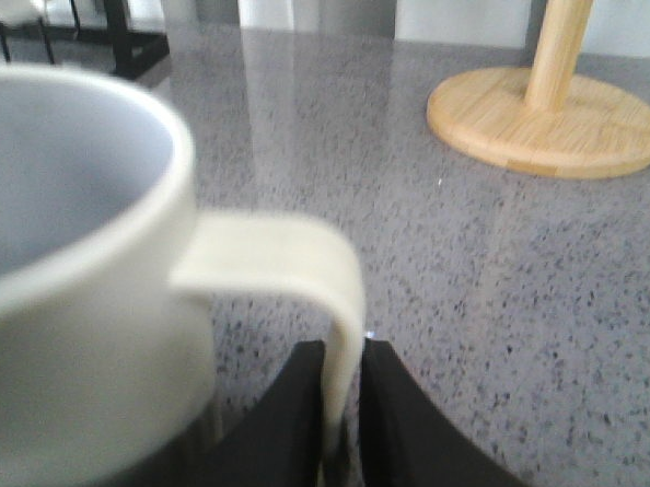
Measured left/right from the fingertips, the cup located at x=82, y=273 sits 1.3 inches to the left.
